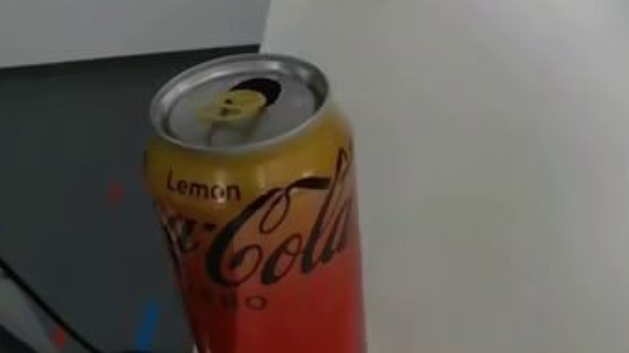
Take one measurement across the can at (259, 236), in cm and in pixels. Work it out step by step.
True size ≈ 6.3 cm
Endpoints: (168, 243), (357, 230)
Size in the image = √((357 - 168)² + (243 - 230)²) = 189 px
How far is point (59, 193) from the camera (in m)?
1.957
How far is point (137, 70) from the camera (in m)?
2.415
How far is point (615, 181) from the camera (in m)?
0.358
